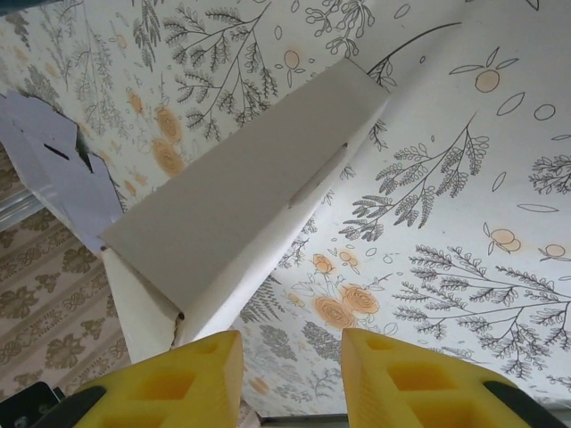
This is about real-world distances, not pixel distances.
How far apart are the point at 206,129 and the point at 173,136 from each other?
4.6 centimetres

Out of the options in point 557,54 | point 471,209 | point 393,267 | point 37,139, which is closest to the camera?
point 557,54

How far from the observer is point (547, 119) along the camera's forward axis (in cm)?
12.5

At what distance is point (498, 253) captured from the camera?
169mm

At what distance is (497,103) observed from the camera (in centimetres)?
13.2

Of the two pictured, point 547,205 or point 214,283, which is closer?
point 214,283

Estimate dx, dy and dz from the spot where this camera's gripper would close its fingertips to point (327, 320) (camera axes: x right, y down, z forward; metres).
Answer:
(0.034, 0.058, 0.211)

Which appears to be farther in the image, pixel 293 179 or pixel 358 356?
pixel 293 179

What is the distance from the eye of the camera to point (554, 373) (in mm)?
191

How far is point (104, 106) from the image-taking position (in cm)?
31.9

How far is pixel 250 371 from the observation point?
54.3 centimetres

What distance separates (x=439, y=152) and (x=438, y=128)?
11 millimetres

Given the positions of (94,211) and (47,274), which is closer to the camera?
(94,211)

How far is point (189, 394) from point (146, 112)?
10.52 inches

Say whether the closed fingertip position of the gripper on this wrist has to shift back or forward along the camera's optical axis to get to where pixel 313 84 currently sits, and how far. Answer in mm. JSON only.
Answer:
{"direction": "forward", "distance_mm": 48}

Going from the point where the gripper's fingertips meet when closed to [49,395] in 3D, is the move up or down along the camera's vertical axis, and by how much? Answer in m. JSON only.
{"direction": "down", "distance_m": 0.107}

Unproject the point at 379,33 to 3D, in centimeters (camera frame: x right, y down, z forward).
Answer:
(3.8, -7.4, 14.2)

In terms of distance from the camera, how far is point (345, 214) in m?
0.21

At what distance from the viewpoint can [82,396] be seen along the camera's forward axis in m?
0.06

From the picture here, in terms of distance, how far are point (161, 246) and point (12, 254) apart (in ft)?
2.83

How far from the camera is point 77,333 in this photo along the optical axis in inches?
28.07

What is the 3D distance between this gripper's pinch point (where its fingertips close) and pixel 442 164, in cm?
11.2

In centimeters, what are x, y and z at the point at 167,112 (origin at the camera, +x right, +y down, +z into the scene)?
(-9.2, -7.7, 26.5)

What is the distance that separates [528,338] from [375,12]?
18.4cm

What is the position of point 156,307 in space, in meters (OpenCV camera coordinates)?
(-0.033, 0.023, 0.086)

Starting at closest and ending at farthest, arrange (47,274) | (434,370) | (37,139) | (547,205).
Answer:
(434,370) < (547,205) < (37,139) < (47,274)

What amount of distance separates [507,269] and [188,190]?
158 mm
